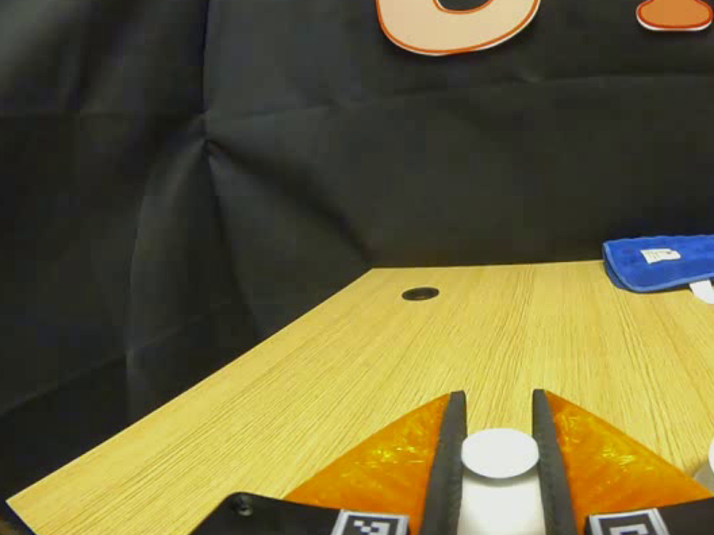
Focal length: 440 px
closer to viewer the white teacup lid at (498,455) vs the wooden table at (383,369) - The white teacup lid
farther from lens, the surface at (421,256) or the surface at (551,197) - The surface at (421,256)
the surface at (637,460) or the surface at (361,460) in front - The surface at (637,460)
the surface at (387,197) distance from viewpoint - 72.6 cm
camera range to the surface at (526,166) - 60.2 cm
